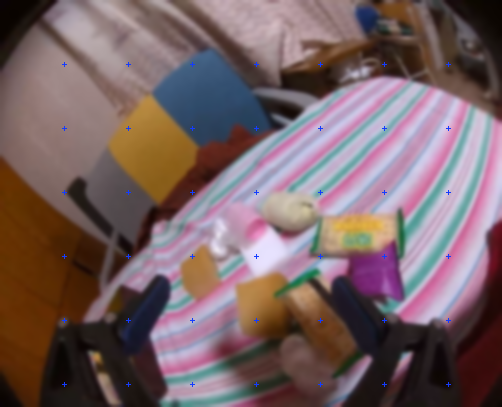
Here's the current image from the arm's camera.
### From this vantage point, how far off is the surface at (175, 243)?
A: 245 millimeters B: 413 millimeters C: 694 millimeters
B

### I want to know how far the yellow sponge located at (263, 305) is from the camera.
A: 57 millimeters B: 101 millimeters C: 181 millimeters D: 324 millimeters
C

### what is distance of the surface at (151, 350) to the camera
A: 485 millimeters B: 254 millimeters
B

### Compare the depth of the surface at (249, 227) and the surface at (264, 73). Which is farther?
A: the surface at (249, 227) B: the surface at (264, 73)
B

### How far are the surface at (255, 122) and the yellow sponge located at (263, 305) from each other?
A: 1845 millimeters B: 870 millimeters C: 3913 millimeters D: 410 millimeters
B

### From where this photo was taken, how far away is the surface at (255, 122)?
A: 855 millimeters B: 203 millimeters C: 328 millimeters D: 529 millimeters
A

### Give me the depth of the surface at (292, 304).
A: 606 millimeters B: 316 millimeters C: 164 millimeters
C

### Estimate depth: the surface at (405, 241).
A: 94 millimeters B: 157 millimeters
B

